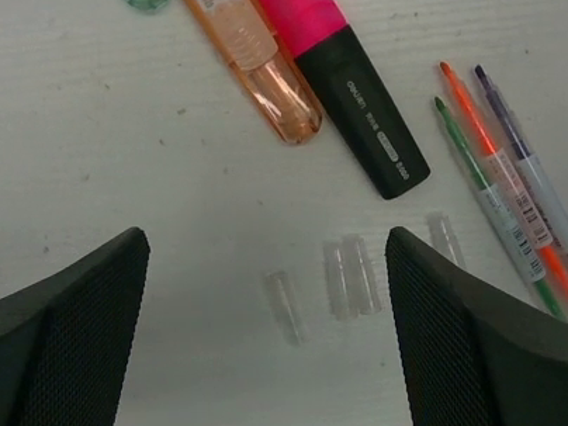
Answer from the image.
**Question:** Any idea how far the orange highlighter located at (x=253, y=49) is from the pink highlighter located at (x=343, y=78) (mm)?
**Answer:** roughly 39 mm

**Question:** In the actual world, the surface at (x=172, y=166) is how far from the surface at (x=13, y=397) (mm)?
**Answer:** roughly 166 mm

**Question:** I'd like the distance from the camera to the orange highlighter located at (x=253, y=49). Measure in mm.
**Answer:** roughly 221 mm

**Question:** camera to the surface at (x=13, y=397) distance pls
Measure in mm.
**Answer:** roughly 79 mm

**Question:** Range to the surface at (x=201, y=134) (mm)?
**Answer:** roughly 237 mm

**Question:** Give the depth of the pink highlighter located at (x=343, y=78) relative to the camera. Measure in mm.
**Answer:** roughly 221 mm

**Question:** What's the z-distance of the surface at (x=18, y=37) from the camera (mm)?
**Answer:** roughly 228 mm

